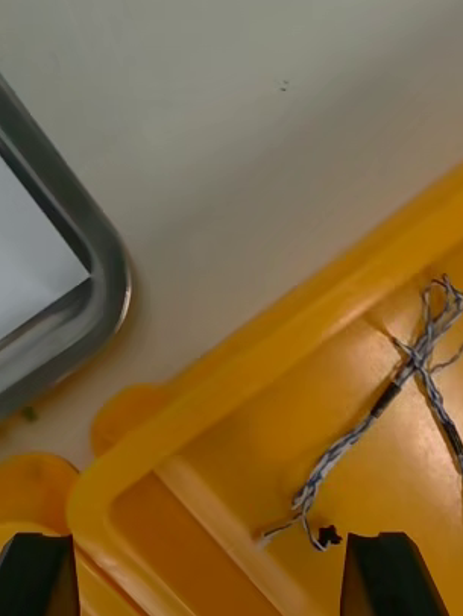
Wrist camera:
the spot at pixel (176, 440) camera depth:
226 mm
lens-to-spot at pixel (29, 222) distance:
254 mm
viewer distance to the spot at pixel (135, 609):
244 mm
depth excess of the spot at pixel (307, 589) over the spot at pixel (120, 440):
112 mm
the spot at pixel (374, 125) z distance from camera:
274 mm
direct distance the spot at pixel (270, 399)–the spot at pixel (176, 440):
84 mm
